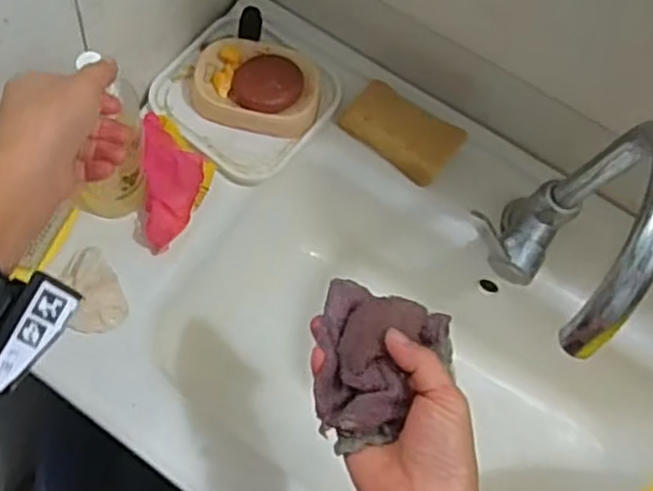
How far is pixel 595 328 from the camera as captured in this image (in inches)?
18.68

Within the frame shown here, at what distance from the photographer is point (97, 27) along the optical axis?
0.576m

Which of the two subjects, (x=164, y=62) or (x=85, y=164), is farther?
(x=164, y=62)

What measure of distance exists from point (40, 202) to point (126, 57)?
0.978 feet

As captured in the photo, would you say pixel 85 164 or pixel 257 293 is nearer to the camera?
pixel 85 164

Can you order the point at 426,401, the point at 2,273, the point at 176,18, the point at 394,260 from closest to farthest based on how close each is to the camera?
the point at 2,273, the point at 426,401, the point at 176,18, the point at 394,260

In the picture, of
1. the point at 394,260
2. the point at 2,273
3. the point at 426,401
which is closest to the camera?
the point at 2,273

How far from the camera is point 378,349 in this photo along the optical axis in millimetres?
462

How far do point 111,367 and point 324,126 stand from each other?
0.334 m

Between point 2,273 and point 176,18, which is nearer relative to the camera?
point 2,273

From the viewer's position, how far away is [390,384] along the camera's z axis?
463mm

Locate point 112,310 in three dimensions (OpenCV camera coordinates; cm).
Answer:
(-19.9, 5.9, 65.4)

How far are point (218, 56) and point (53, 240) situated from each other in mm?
257

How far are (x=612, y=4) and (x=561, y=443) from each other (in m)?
0.461

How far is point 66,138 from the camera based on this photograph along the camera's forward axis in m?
0.410

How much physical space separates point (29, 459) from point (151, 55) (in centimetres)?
71.8

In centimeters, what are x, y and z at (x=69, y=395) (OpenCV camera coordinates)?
(-22.8, 13.1, 62.5)

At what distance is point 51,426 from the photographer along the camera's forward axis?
1126 millimetres

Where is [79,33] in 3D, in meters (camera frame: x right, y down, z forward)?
(-0.202, -0.174, 0.555)

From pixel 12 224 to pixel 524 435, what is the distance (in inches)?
25.63

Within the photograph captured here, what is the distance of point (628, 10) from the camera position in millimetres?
617

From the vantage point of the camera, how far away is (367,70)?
0.817 metres

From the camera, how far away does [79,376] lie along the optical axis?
0.633 metres
